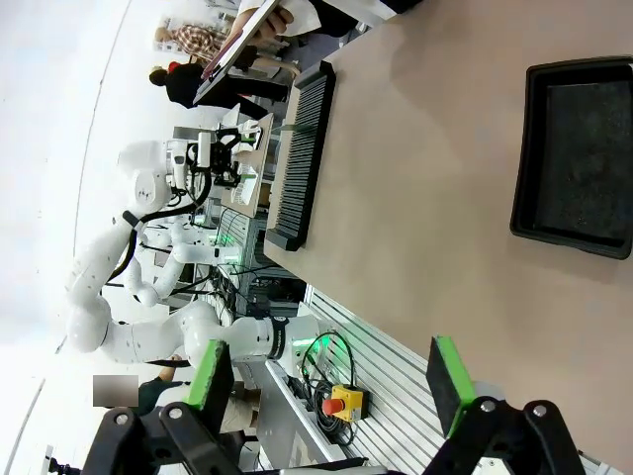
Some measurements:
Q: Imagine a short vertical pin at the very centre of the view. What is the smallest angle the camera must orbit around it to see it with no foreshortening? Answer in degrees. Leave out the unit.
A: 26
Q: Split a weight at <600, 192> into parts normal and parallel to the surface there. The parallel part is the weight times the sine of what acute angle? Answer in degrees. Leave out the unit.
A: 3
